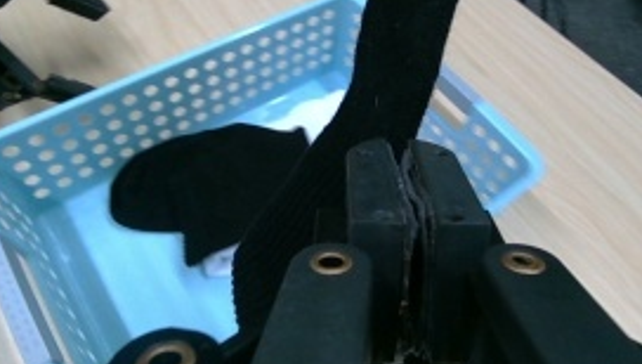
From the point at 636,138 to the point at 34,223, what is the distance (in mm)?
489

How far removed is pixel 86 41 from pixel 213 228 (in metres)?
0.243

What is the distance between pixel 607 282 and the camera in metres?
0.371

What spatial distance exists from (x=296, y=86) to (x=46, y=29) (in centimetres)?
23.6

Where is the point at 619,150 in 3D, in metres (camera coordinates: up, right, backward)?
(0.028, 0.264, -0.437)

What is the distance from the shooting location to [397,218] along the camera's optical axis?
0.259ft

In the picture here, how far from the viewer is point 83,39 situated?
46.7 cm

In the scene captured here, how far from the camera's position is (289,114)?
1.415 feet

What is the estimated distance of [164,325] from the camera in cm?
33.8

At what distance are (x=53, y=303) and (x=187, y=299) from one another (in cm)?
8.0

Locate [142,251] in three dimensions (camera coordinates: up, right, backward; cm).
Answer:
(-4.7, -12.1, -36.2)

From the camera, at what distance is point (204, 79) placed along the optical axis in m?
0.372

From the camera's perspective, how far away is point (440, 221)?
3.00 inches

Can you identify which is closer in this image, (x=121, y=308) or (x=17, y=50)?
(x=121, y=308)

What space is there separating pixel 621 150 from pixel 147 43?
43.6 centimetres

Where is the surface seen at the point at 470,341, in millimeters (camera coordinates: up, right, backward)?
(-25, 23, -80)

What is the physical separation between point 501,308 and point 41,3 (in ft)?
1.781

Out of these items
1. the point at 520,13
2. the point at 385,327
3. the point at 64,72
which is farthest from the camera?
the point at 520,13

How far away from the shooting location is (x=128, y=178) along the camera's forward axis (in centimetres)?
37.2

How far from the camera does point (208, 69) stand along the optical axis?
1.206ft

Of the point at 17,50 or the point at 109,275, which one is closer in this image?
the point at 109,275

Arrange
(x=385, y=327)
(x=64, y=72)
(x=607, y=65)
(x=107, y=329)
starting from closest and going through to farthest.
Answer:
(x=385, y=327), (x=107, y=329), (x=64, y=72), (x=607, y=65)

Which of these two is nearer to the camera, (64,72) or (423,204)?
(423,204)
